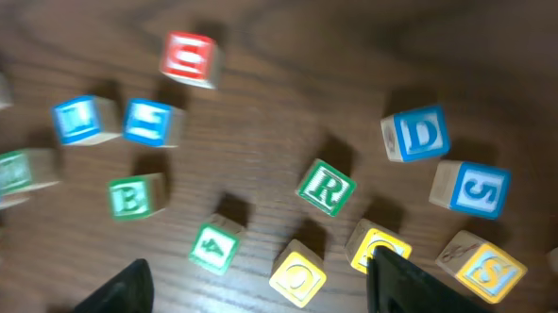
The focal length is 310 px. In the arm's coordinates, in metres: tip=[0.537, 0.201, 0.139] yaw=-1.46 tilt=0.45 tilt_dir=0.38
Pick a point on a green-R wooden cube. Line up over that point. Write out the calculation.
Green-R wooden cube: at (326, 189)
Spot straight below the gripper: (277, 213)
Error right in the picture ≈ 0.034 m
Error up in the picture ≈ 0.021 m
Picture right, in the arm's axes = (cos(yaw), sin(yaw)) = (cos(-1.46), sin(-1.46)) = (0.111, -0.994)
Picture up, in the arm's axes = (-sin(yaw), cos(yaw)) = (0.994, 0.111)
Move = error right × picture right + error up × picture up = 0.034 × (0.111, -0.994) + 0.021 × (0.994, 0.111) = (0.025, -0.031) m
Goal = tip + move = (0.537, 0.201) + (0.025, -0.031) = (0.562, 0.170) m
Length of the move = √(0.025² + (-0.031)²) = 0.040 m
Lined up to begin with (within 0.02 m)? 0.040 ≥ 0.02, so no
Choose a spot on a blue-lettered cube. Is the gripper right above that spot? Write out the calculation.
Blue-lettered cube: at (470, 185)
Spot straight below the gripper: (277, 213)
Error right in the picture ≈ 0.122 m
Error up in the picture ≈ 0.025 m
Picture right, in the arm's axes = (cos(yaw), sin(yaw)) = (cos(-1.46), sin(-1.46)) = (0.111, -0.994)
Picture up, in the arm's axes = (-sin(yaw), cos(yaw)) = (0.994, 0.111)
Move = error right × picture right + error up × picture up = 0.122 × (0.111, -0.994) + 0.025 × (0.994, 0.111) = (0.038, -0.118) m
Goal = tip + move = (0.537, 0.201) + (0.038, -0.118) = (0.575, 0.083) m
Length of the move = √(0.038² + (-0.118)²) = 0.124 m
Lined up (within 0.02 m)? 0.124 ≥ 0.02, so no
